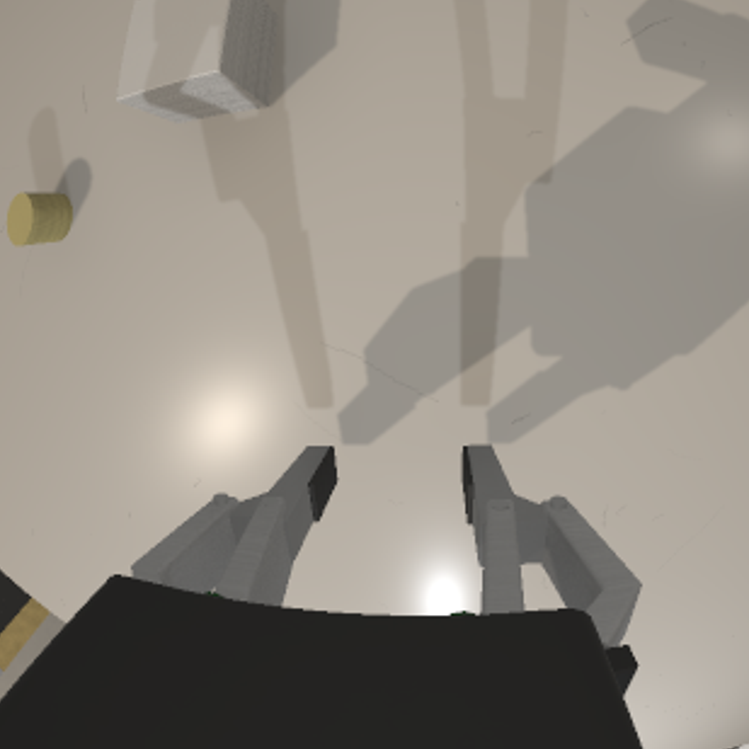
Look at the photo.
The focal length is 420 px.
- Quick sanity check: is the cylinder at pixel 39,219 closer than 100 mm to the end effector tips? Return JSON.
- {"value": false}
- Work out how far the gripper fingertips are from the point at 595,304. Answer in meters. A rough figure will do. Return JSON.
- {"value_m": 0.09}
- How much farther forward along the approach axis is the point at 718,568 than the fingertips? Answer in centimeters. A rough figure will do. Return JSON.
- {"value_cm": 2}
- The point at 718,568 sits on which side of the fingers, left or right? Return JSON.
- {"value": "right"}
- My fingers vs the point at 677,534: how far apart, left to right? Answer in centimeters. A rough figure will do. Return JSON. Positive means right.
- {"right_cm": 14}
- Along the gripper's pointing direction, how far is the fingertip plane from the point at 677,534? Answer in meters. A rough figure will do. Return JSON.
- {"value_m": 0.02}
